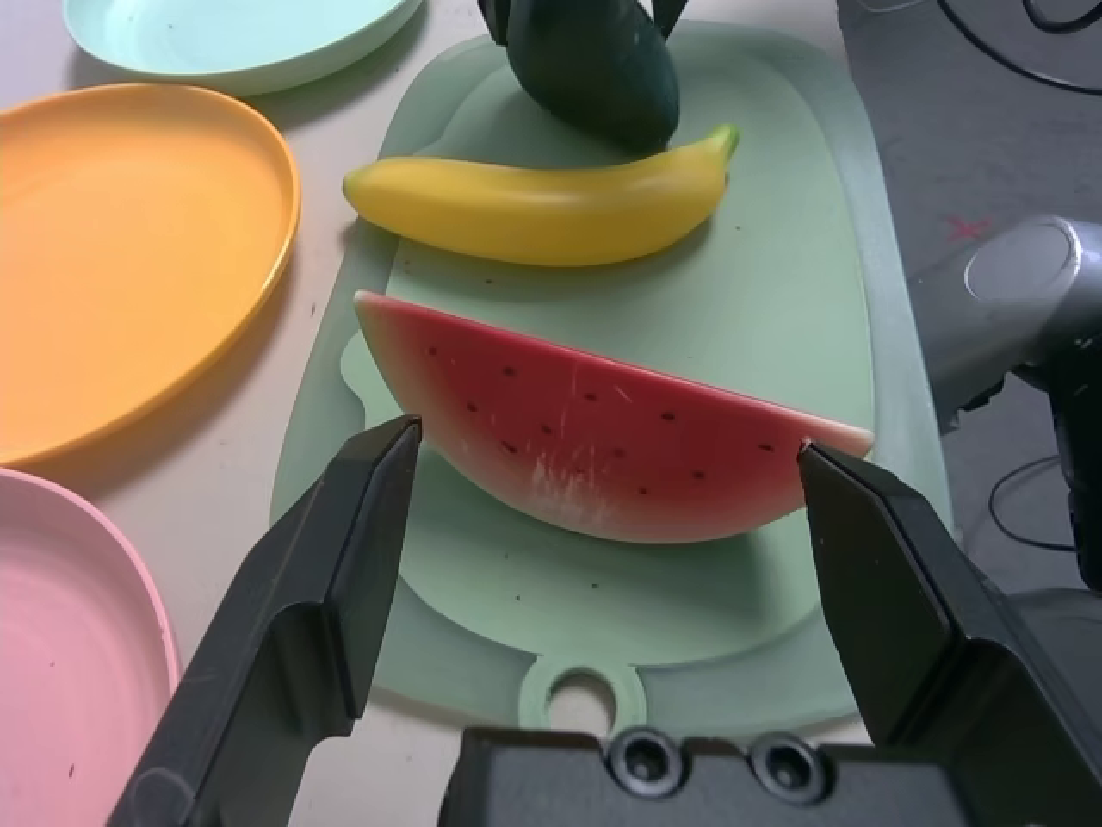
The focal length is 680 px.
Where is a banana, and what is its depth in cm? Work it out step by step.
Location: (488, 211)
Edges: (372, 222), (723, 189)
Size in the image = sqrt((723 - 372)^2 + (222 - 189)^2) = 353 px
Physical size: about 14.1 cm
Depth = focal length * physical size / size in the image = 680 * 14.1 / 353 = 27.2 cm
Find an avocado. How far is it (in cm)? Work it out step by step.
Location: (591, 61)
Edges: (517, 76), (675, 76)
Size in the image = 675 - 517 = 158 px
Physical size: about 6.9 cm
Depth = focal length * physical size / size in the image = 680 * 6.9 / 158 = 29.7 cm
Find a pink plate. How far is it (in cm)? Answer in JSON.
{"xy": [90, 664], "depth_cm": 19.8}
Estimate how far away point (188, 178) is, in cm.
31.3
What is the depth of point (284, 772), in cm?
7.9
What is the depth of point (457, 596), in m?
0.199
